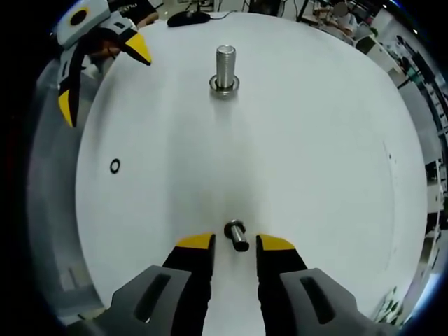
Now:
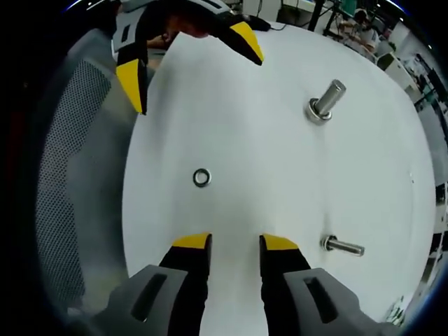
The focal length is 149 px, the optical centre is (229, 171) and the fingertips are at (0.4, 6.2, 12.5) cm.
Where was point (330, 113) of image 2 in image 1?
[234, 84]
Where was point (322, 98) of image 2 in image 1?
[218, 71]
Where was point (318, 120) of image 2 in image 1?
[223, 94]
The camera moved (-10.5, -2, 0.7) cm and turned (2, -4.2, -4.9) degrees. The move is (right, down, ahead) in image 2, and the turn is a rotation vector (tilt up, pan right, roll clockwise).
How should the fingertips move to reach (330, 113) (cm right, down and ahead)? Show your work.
Same point in image 1: (234, 84)
Lens distortion: too large to triangulate
Depth: about 14.8 cm
Right of the camera: about 13.0 cm
Down from the camera: about -7.5 cm
From the fingertips = (right, down, depth) - fingertips = (13.0, -7.5, 14.8) - (0.4, 6.2, 12.5) = (12.6, -13.7, 2.3) cm
Between the fingers? no
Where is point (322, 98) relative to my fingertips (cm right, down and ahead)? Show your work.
Same point in image 1: (218, 71)
Lens distortion: too large to triangulate
Depth: about 13.2 cm
Right of the camera: about 10.7 cm
Down from the camera: about -8.4 cm
From the fingertips = (right, down, depth) - fingertips = (10.7, -8.4, 13.2) - (0.4, 6.2, 12.5) = (10.3, -14.6, 0.7) cm
Between the fingers? no
